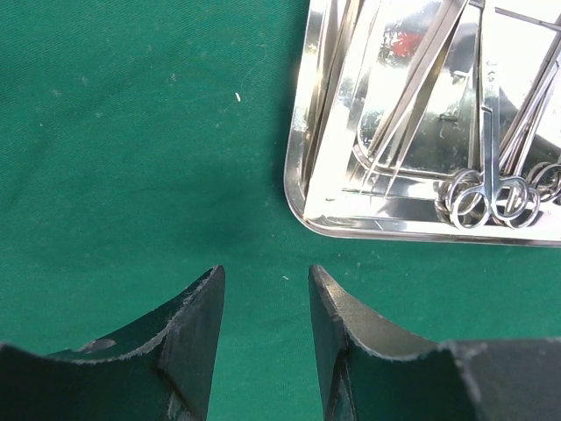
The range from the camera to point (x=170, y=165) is 16.5 centimeters.
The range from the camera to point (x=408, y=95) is 17.9 centimeters.
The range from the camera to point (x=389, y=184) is 19.3 centimeters.
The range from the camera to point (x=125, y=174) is 16.1 centimeters.
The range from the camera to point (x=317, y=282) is 11.8 centimeters.
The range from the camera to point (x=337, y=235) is 19.4 centimeters.
